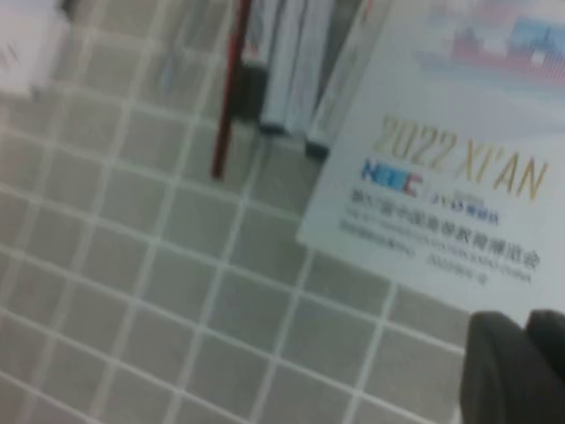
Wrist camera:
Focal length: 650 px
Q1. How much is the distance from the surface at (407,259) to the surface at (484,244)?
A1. 3.7 cm

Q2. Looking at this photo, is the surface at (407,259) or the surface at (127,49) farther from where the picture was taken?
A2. the surface at (127,49)

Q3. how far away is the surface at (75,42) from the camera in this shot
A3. 44.3 cm

